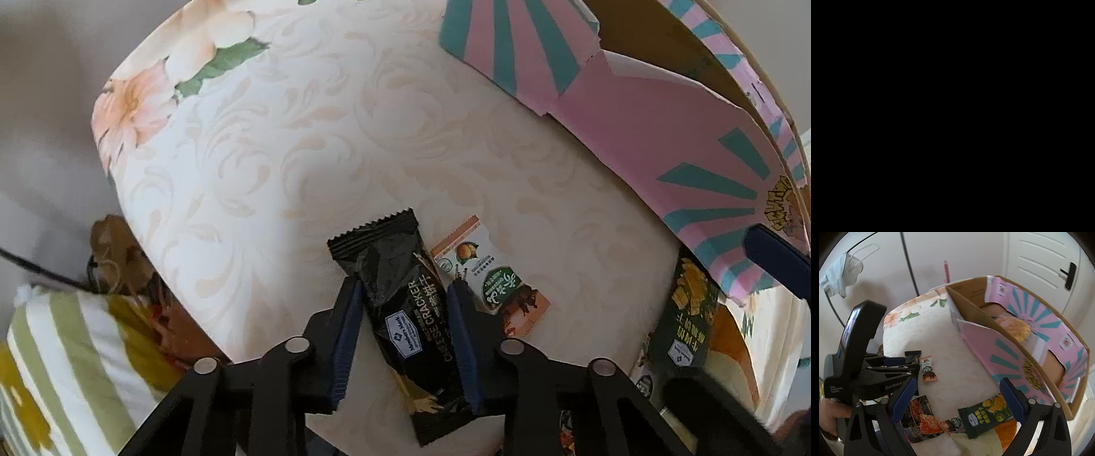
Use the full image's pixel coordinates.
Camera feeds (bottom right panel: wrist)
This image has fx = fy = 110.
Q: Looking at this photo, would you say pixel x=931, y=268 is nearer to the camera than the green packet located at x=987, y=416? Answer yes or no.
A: no
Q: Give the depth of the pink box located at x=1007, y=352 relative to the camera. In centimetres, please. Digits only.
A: 12.1
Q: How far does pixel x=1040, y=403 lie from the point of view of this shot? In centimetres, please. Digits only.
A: 9.0
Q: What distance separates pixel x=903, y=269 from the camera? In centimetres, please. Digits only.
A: 50.1
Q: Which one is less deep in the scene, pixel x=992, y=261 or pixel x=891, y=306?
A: pixel x=891, y=306
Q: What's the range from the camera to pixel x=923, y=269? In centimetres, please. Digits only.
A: 59.2
